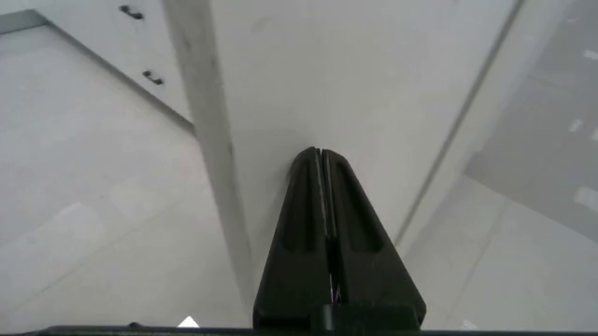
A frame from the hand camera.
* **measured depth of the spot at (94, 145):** 1173 mm
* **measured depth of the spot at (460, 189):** 1063 mm
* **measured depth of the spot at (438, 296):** 785 mm
